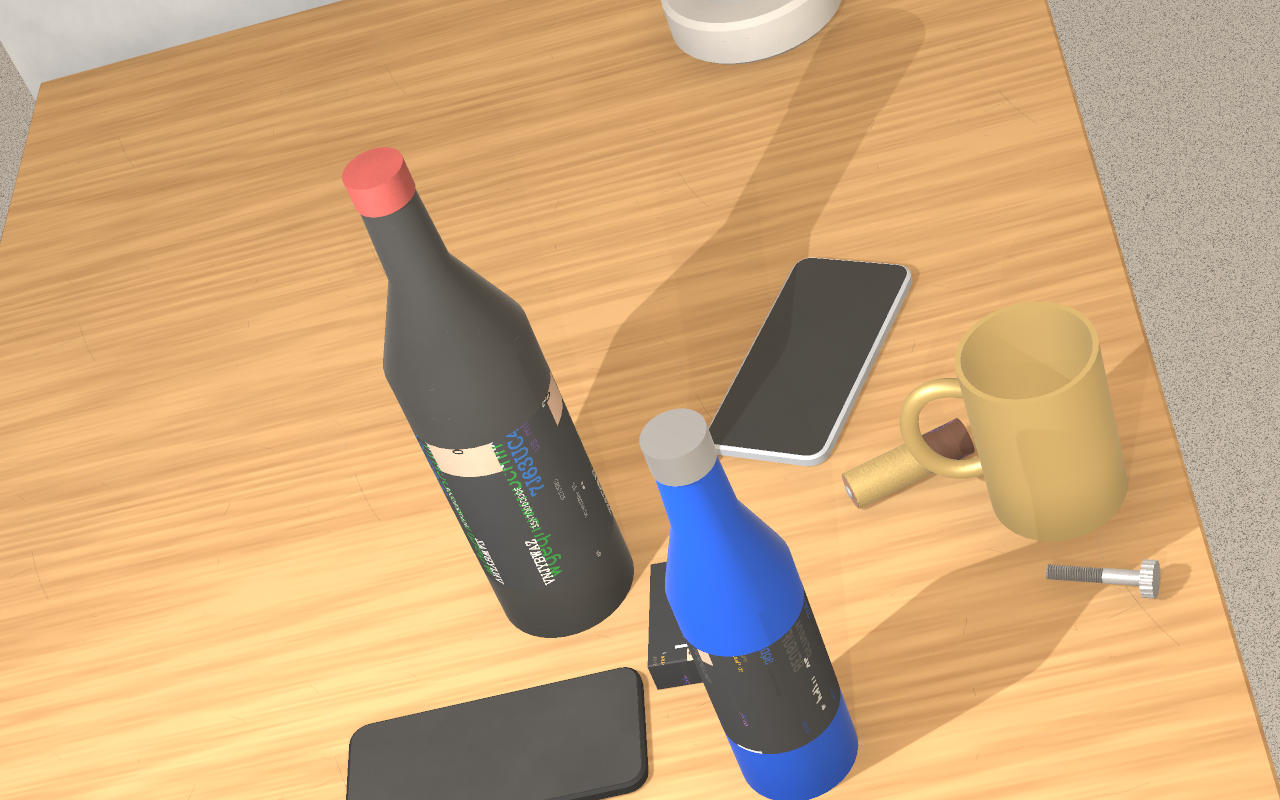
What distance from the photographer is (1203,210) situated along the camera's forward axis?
2452 mm

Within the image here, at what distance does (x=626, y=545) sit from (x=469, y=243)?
32.3 cm

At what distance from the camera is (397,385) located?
1132 mm

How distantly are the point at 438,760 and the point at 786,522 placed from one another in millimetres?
227

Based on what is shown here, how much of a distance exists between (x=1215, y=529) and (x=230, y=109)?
1002 mm

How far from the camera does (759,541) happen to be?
1.029 meters

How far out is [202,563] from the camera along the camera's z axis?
1367 millimetres

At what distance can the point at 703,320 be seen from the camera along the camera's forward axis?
1392 mm

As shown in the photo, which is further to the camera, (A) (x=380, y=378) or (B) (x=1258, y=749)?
(A) (x=380, y=378)

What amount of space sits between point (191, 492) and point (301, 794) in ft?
0.873

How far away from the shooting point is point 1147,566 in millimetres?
1140

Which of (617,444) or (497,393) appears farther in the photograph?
(617,444)

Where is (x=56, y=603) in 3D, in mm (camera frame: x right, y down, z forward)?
(-348, 121, 1378)

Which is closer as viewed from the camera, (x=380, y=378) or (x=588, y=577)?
(x=588, y=577)

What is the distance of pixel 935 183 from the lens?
4.659 feet

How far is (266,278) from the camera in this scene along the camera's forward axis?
60.91 inches

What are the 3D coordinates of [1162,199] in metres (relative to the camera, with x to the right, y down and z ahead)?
(0.561, -0.215, 2.482)

